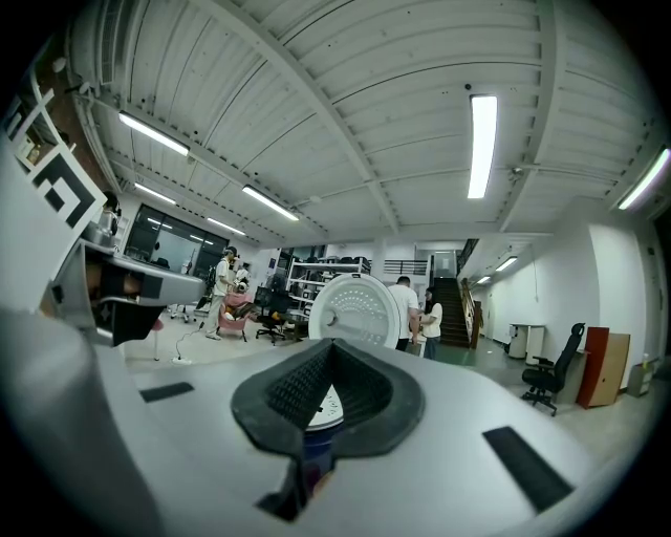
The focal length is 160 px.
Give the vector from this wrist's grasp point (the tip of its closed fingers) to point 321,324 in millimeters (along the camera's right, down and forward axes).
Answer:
(-31, 130, 342)

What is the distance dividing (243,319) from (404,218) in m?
3.629

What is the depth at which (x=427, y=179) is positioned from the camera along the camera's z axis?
6.105 feet

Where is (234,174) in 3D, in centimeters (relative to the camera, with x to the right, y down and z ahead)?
(-166.8, -147.1, 219.4)

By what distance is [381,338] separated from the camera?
1.086 ft

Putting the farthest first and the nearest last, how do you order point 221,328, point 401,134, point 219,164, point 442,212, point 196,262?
1. point 196,262
2. point 221,328
3. point 442,212
4. point 219,164
5. point 401,134

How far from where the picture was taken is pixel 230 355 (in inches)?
73.74

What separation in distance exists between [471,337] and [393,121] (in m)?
5.031

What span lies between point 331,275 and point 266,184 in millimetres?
2320

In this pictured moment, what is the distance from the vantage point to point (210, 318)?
7.473 ft

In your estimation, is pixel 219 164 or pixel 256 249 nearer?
pixel 219 164

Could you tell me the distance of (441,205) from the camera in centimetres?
226.2

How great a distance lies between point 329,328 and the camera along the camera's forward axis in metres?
0.426

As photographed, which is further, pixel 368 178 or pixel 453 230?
pixel 453 230

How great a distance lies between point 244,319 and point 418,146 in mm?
3721

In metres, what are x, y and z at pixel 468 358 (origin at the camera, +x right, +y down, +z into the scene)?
(3.063, 2.189, 2.654)

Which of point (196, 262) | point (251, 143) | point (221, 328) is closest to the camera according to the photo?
point (251, 143)

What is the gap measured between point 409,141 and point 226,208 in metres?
4.318

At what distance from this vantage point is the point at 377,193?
2.130m

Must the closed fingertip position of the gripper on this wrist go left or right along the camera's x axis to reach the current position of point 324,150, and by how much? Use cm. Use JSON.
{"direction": "left", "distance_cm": 11.6}

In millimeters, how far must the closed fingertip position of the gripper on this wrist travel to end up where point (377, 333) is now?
281

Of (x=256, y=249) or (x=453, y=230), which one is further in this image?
(x=256, y=249)

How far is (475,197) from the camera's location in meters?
1.379

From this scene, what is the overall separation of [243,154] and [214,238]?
361.2 centimetres

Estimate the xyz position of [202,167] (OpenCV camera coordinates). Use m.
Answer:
(-2.404, -1.747, 2.141)

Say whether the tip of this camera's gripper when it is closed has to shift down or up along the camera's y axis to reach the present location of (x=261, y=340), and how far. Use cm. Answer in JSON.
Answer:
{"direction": "down", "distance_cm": 150.5}

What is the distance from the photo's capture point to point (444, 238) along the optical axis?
269.8cm
